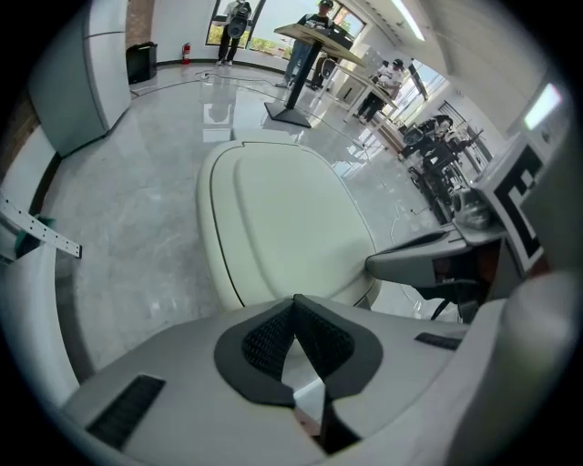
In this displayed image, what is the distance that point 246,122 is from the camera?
81.2cm

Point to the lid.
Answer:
(291, 218)

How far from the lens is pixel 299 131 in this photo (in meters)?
0.996

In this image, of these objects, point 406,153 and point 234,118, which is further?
point 406,153

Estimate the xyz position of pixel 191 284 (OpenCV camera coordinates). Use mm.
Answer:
(-335, 186, 384)

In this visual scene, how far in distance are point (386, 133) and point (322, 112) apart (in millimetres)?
2588

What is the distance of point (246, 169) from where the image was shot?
0.489 ft

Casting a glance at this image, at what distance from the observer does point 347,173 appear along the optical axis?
38.52 inches

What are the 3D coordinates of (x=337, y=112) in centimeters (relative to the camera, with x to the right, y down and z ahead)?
(79.5, -201.2, 185.8)

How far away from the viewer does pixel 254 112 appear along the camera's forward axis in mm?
911

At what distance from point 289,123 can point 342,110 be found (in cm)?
212.6

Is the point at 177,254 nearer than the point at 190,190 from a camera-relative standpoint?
Yes

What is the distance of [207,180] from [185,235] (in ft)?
1.432

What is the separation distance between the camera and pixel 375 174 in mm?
1227

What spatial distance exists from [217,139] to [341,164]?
0.898 m

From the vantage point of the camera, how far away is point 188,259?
16.06 inches

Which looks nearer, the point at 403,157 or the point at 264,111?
the point at 264,111

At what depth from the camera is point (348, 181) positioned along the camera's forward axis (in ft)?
3.045
